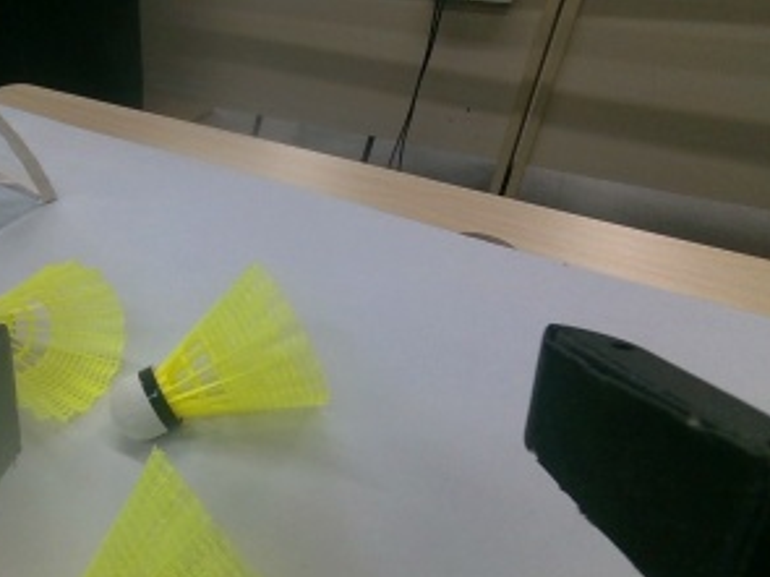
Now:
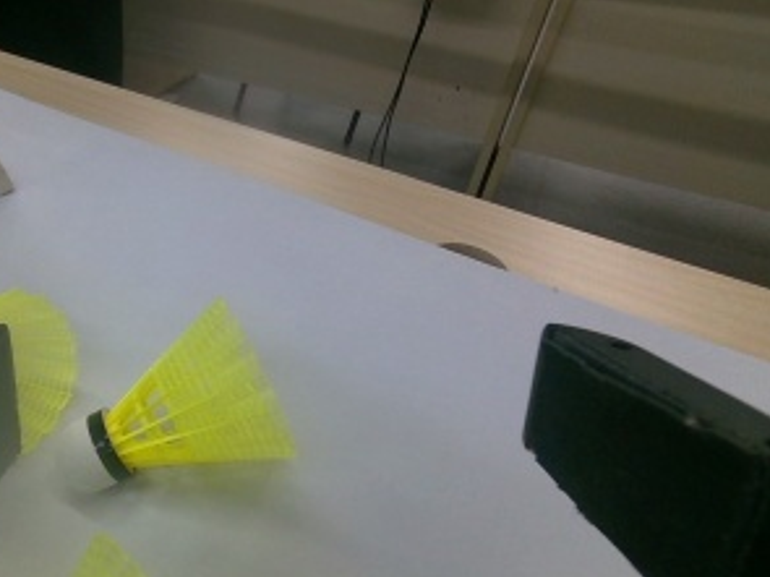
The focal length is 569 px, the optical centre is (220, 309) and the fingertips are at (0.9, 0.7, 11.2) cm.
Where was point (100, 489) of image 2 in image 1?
[152, 437]
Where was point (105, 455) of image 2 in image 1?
[157, 404]
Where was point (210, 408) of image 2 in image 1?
[248, 354]
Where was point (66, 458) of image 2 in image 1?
[122, 406]
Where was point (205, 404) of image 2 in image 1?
[244, 351]
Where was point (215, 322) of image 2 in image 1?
[251, 281]
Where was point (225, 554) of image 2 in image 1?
[266, 491]
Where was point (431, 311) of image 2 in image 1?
[453, 287]
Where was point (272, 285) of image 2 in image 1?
[300, 269]
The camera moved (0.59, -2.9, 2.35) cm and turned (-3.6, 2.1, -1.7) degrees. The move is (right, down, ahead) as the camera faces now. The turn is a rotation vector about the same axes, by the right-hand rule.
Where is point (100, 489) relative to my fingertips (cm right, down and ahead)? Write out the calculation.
Match in image 1: (152, 437)
Lens distortion: small
Corrected for the turn = (152, 437) rotated by (3.6, -2.1, 1.7) degrees = (128, 398)
Parallax in y = 398 - 489 = -91 px
Pixels from centre = 398 - 309 = 89 px
Depth = (focal length · move down - pixels from centre · move ahead) / parallax = (569 · (-2.9) - 89 · 2.35) / (-91) = (-1650.1 - 209.15) / (-91) = -1859.25 / (-91) = 20.4 cm
Right of the camera = (x - centre x) · depth / focal length = (100 - 220) · 20.4 / 569 = -4.3 cm
Down from the camera = (y - centre y) · depth / focal length = (489 - 309) · 20.4 / 569 = 6.5 cm
From the fingertips = (right, down, depth) - fingertips = (-4.3, 6.5, 20.4) - (0.9, 0.7, 11.2) = (-5.2, 5.8, 9.2) cm
Would closing now pinch that exact spot? no
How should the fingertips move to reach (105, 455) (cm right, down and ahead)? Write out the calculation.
Match in image 1: (157, 404)
Lens distortion: small
Corrected for the turn = (157, 404) rotated by (3.6, -2.1, 1.7) degrees = (134, 366)
Parallax in y = 366 - 455 = -89 px
Pixels from centre = 366 - 309 = 57 px
Depth = (focal length · move down - pixels from centre · move ahead) / parallax = (569 · (-2.9) - 57 · 2.35) / (-89) = (-1650.1 - 133.95) / (-89) = -1784.05 / (-89) = 20.0 cm
Right of the camera = (x - centre x) · depth / focal length = (105 - 220) · 20.0 / 569 = -4.0 cm
Down from the camera = (y - centre y) · depth / focal length = (455 - 309) · 20.0 / 569 = 5.1 cm
From the fingertips = (right, down, depth) - fingertips = (-4.0, 5.1, 20.0) - (0.9, 0.7, 11.2) = (-4.9, 4.4, 8.8) cm
Would closing now pinch that exact spot? no
